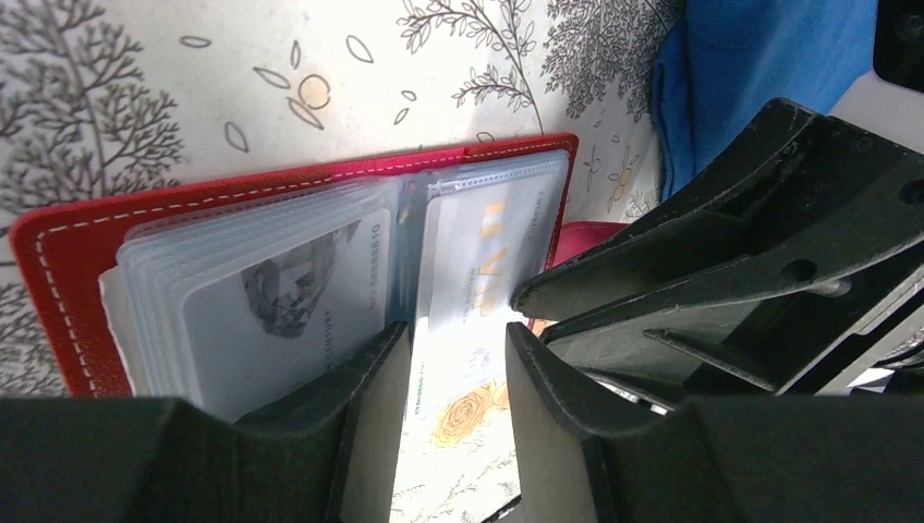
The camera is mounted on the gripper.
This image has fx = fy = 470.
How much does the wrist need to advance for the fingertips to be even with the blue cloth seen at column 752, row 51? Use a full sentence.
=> Ignoring sideways offset, the blue cloth is ahead of the fingertips along the tool axis by 3.9 inches.
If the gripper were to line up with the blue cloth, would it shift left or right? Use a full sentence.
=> The side of the gripper that the blue cloth is on is the right.
